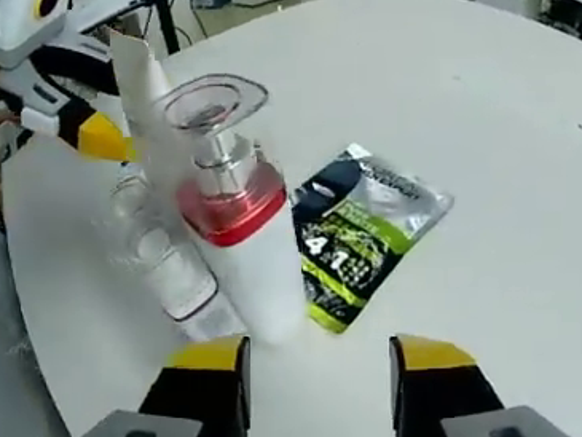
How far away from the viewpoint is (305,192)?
0.30 meters

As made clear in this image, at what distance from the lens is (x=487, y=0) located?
1.50 m

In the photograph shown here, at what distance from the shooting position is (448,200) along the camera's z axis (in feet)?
0.89

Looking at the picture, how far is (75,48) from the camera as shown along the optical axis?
7.98 inches

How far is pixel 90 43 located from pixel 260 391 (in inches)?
11.32

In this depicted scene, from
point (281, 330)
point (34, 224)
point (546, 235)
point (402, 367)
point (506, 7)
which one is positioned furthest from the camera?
point (506, 7)

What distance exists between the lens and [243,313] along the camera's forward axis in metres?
0.17

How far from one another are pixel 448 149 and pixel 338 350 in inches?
9.19

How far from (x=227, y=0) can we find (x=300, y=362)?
158.49 inches

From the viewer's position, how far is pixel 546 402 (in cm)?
15.0

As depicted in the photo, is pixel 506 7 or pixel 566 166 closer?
pixel 566 166

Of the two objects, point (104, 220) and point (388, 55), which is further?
point (388, 55)

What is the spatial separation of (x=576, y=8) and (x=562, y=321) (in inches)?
130.99

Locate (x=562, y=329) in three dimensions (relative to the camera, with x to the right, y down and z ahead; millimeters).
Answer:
(195, 88, 179)

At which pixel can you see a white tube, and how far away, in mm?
[144,77], 106 mm

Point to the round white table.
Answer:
[566, 174]

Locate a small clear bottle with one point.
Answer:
[160, 244]

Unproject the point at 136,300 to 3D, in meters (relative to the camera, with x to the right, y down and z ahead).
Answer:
(-0.124, 0.067, 0.245)

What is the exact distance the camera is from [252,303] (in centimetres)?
16.1

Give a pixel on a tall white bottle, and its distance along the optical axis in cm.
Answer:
(251, 260), 13.6 cm

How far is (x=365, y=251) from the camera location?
0.25m
